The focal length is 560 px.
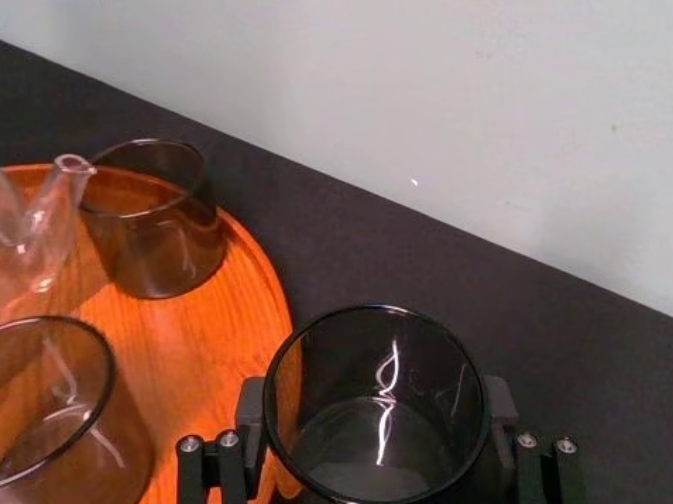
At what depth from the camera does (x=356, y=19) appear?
12.41 inches

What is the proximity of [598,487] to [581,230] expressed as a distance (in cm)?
13.7

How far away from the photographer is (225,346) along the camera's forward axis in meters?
0.277

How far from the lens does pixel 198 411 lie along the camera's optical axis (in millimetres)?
251

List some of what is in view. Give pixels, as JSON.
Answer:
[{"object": "dark smoky glass", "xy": [376, 403]}]

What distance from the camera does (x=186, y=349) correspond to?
0.908ft

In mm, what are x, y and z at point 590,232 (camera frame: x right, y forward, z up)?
(140, 301, 11)

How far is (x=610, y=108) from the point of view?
0.842 feet

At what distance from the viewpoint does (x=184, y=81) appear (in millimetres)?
447

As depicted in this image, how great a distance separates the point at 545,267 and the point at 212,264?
19.0 centimetres

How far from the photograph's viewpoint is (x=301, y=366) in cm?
19.0

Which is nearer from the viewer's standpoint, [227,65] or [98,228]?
[98,228]

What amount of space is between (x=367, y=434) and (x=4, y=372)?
14.2 cm

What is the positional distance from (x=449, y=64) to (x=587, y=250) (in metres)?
0.130

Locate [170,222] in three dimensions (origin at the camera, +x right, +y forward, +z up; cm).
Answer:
(-8.2, 27.6, 1.5)

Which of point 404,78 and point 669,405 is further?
point 404,78

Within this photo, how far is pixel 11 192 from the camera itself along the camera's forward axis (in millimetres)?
270
